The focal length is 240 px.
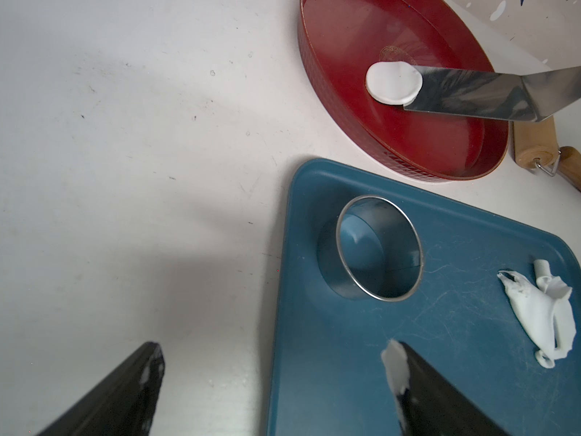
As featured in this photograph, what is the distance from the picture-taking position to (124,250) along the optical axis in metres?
0.148

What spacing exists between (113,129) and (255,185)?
0.107 meters

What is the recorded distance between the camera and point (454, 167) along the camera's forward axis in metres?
0.294

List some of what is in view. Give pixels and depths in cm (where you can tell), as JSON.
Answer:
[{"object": "round white dumpling wrapper", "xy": [393, 83], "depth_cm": 28.9}, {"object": "wooden rolling pin", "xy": [536, 146], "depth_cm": 33.2}, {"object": "metal spatula", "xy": [468, 94], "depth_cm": 28.3}, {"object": "red plate", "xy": [442, 151], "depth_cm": 29.5}, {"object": "metal ring cutter", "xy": [378, 246]}, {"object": "blue tray", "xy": [348, 359], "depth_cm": 17.9}]

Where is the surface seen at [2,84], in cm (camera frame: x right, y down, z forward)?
(-18.7, -8.1, 14.6)

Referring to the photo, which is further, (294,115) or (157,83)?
(294,115)

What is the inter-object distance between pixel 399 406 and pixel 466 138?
333 mm

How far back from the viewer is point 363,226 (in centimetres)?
21.7

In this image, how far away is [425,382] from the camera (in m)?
0.081

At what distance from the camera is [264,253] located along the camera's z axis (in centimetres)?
18.2

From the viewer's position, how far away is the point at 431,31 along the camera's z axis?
371 mm

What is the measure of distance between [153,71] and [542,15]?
0.675 metres

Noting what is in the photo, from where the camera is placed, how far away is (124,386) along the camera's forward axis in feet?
0.221

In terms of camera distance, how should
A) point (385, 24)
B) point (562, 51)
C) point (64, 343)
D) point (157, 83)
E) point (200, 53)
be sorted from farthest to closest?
point (562, 51) → point (385, 24) → point (200, 53) → point (157, 83) → point (64, 343)

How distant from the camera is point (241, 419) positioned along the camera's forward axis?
0.490ft

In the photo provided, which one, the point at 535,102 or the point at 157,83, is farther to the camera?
the point at 535,102

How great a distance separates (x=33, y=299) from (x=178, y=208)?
88 millimetres

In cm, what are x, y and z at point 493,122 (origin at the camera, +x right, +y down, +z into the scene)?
(26.8, -11.8, 33.6)
